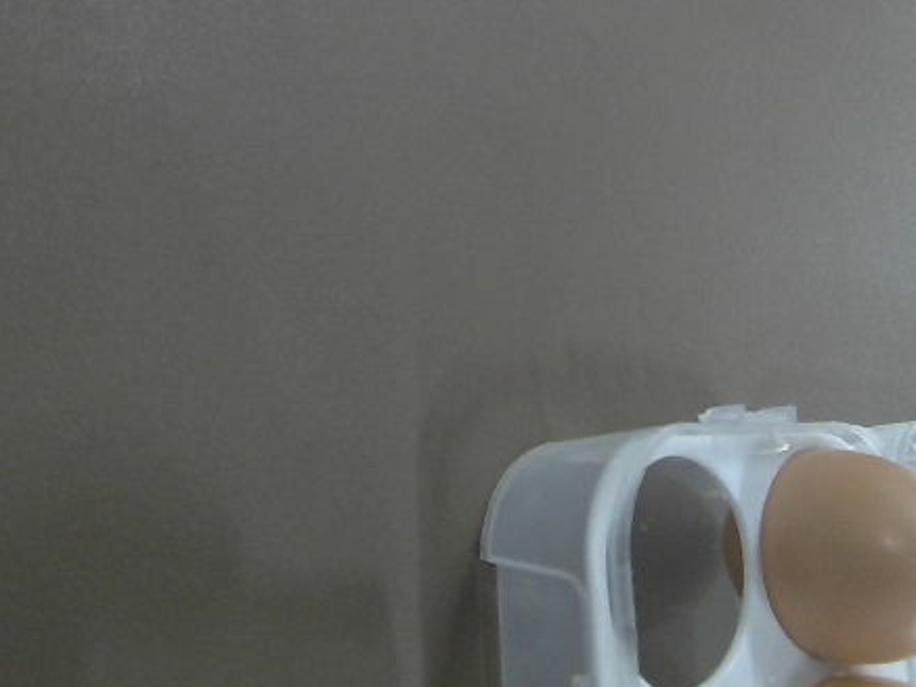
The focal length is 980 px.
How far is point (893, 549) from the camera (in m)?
0.183
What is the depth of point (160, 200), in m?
0.162
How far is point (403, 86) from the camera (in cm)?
20.2
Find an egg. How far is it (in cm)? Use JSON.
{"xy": [868, 553], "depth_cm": 18.5}
